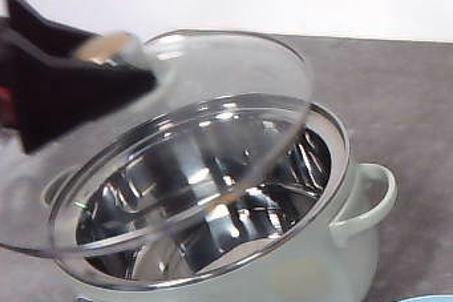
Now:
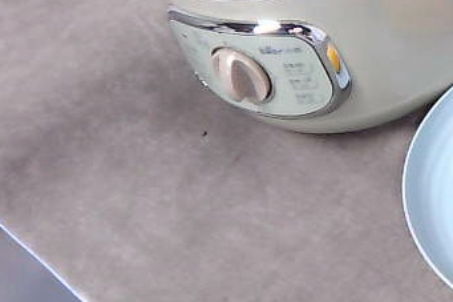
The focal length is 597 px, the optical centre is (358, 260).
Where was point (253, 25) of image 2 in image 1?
out of view
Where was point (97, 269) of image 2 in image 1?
out of view
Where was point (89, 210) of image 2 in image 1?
out of view
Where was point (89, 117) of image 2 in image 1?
out of view
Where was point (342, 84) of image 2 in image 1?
out of view
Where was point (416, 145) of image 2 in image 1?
out of view
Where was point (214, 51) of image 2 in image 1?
out of view
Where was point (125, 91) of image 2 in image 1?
out of view
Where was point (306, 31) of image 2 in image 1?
out of view
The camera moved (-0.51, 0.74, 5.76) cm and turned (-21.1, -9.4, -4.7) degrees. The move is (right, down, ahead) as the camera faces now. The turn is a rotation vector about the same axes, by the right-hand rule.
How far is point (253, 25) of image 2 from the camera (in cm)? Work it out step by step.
Match in image 1: out of view, so can't triangulate
Depth ≈ 33.0 cm
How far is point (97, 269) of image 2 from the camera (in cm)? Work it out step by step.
Match in image 1: out of view, so can't triangulate
Depth ≈ 43.8 cm
